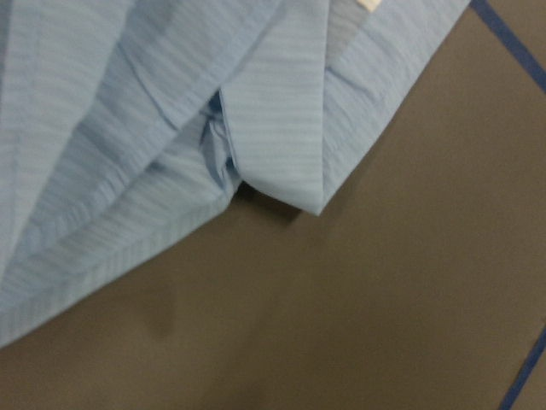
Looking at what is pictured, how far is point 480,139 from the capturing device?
0.226m

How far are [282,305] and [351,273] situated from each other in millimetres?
40

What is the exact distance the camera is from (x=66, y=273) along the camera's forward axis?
16.7cm

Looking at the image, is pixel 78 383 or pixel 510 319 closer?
pixel 78 383

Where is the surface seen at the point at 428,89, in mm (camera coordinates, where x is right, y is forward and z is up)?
(83, 212, 62)

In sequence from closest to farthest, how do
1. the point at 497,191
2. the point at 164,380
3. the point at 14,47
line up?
the point at 14,47
the point at 164,380
the point at 497,191

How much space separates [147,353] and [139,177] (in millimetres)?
81

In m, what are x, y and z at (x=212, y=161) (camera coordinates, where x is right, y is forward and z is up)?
(-0.028, 0.181, 0.019)

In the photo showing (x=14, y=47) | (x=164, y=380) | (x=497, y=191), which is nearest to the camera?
(x=14, y=47)

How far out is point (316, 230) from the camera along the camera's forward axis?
20.1 centimetres

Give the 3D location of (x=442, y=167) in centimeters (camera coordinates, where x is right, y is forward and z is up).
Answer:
(9.4, 22.0, 2.0)

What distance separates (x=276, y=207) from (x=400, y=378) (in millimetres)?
124

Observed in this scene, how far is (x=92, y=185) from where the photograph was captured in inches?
6.54

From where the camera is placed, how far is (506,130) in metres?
0.232

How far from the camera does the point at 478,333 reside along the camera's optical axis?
9.39 inches

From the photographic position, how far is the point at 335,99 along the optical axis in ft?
0.647

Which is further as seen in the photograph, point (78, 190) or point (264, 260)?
point (264, 260)

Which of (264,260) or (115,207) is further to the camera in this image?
(264,260)

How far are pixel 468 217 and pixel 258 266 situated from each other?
0.128 meters

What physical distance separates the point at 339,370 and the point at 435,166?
0.404 feet

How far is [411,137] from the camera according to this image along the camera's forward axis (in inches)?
8.37

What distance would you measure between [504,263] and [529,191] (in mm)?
47

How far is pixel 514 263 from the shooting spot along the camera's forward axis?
0.243 meters
